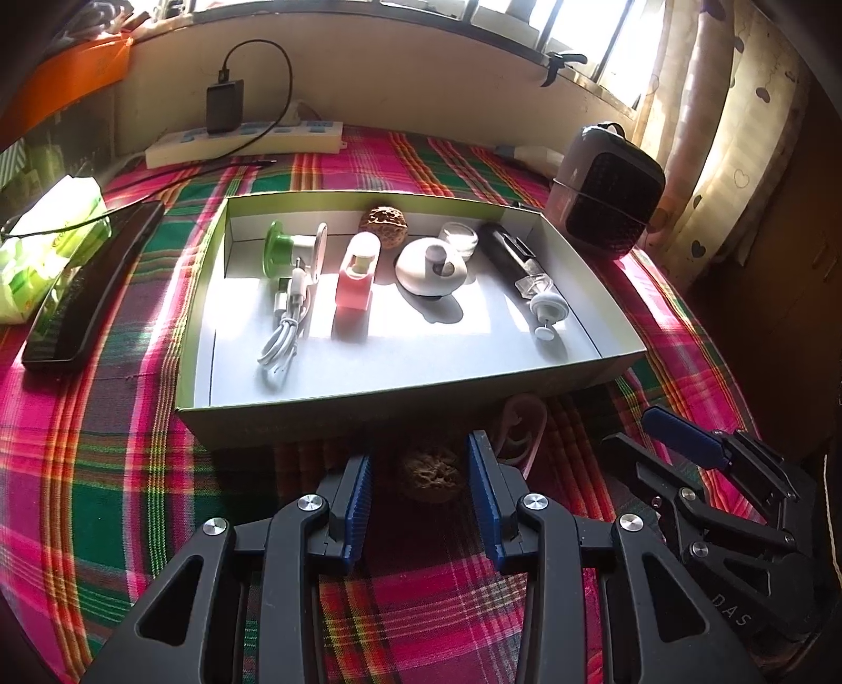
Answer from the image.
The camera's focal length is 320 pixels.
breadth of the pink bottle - 1.8 centimeters
